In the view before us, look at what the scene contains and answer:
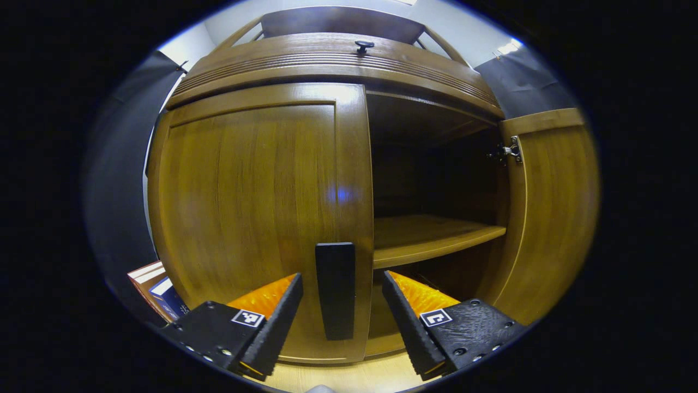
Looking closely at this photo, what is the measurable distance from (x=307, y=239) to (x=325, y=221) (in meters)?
0.025

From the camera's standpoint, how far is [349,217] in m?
0.152

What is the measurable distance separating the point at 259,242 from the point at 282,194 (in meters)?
0.055

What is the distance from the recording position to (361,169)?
15.1 centimetres

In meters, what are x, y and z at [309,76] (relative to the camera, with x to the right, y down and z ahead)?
(-0.038, -0.144, 0.136)

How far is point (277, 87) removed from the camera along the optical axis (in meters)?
0.133

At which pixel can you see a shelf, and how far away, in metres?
(431,237), 0.232 metres

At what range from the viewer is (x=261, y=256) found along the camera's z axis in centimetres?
14.0

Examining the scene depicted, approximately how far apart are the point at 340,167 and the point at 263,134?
0.260 feet

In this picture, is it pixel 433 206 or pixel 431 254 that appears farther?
pixel 433 206

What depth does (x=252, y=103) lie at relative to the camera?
5.12 inches

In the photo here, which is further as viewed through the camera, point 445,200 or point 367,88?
point 445,200

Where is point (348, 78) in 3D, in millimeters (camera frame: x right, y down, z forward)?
(3, -145, 144)

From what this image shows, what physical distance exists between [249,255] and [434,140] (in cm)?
41.9

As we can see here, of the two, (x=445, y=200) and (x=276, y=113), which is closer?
(x=276, y=113)

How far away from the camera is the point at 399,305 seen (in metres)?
0.089

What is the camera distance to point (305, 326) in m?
0.150

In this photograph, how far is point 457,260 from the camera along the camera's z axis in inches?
13.15
